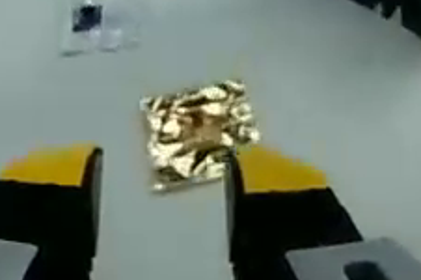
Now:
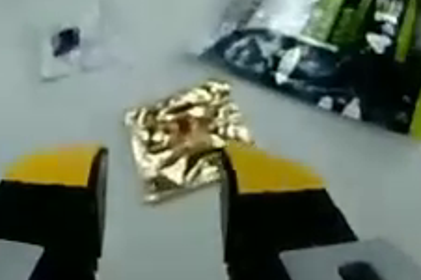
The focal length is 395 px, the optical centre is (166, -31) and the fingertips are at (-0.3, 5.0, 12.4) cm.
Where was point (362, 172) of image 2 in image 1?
[363, 177]
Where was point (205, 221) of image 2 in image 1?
[211, 217]
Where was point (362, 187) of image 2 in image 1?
[358, 195]
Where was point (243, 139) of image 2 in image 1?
[252, 139]
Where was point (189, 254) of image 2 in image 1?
[193, 249]
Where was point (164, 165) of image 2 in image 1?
[174, 156]
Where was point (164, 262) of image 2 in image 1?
[165, 252]
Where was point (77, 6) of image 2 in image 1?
out of view
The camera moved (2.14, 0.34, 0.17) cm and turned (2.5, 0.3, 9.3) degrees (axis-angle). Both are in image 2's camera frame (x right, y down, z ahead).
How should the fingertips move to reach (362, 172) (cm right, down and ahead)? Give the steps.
Match in image 1: (363, 177)
Lens distortion: too large to triangulate
Estimated depth ≈ 16.5 cm
Right of the camera ≈ 10.1 cm
Down from the camera ≈ 10.4 cm
From the fingertips = (right, down, depth) − fingertips = (10.1, 10.4, 16.5) − (-0.3, 5.0, 12.4) = (10.4, 5.4, 4.1) cm
If I closed now, would that point be between the fingertips? no
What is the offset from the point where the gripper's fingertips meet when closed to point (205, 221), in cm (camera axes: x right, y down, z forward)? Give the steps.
Match in image 1: (211, 217)
Lens distortion: too large to triangulate
Estimated depth ≈ 16.7 cm
Right of the camera ≈ 2.0 cm
Down from the camera ≈ 12.5 cm
From the fingertips = (right, down, depth) − fingertips = (2.0, 12.5, 16.7) − (-0.3, 5.0, 12.4) = (2.3, 7.5, 4.3) cm
If I closed now, would that point be between the fingertips? no
